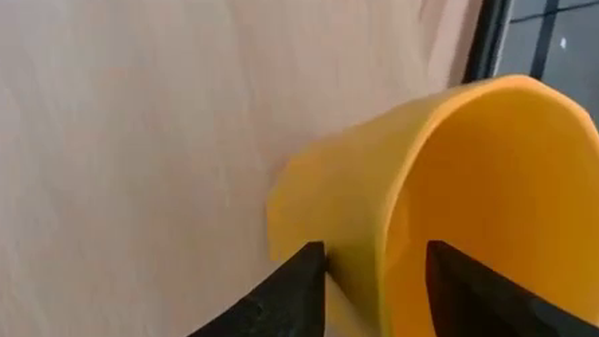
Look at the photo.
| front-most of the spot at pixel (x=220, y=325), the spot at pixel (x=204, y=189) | spot at pixel (x=220, y=325) |
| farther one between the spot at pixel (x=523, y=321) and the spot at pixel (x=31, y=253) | spot at pixel (x=31, y=253) |
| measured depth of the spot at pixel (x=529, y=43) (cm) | 153.1 |
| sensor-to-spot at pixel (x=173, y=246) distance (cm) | 17.2 |
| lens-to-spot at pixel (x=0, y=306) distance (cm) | 15.1 |
